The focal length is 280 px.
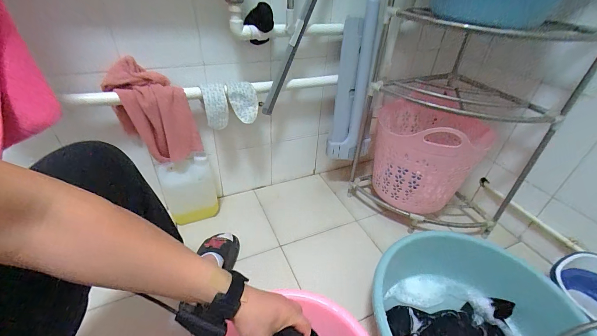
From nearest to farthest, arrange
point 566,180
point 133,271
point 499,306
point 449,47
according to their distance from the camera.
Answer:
point 133,271, point 499,306, point 566,180, point 449,47

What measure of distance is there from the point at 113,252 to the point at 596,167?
3.690ft

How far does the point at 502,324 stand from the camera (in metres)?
0.714

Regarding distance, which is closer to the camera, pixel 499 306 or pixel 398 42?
pixel 499 306

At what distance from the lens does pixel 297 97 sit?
3.066 feet

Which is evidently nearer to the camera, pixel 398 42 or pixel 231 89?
pixel 231 89

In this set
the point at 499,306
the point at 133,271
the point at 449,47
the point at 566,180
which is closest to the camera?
the point at 133,271

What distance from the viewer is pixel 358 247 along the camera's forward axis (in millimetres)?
940

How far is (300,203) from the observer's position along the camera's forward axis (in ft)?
3.858

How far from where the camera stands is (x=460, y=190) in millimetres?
1093

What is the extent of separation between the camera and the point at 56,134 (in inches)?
28.38

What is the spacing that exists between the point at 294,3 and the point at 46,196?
0.606 metres

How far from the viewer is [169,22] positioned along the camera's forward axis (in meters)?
0.705

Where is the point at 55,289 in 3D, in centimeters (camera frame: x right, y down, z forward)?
(-34.8, 17.4, 39.4)

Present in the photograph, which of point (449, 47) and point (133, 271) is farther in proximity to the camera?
point (449, 47)

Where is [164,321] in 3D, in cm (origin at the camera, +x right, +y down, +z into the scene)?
(-33.2, 38.0, 68.1)

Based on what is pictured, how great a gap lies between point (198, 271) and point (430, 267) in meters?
0.695

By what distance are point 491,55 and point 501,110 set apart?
180mm

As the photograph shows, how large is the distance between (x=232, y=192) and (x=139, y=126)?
453 mm

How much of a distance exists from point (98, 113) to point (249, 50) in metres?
0.434

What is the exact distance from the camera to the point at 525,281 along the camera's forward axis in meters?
0.693

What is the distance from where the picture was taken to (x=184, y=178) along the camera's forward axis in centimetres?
90.5

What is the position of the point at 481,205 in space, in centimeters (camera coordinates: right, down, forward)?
(68.6, 13.9, 103.2)
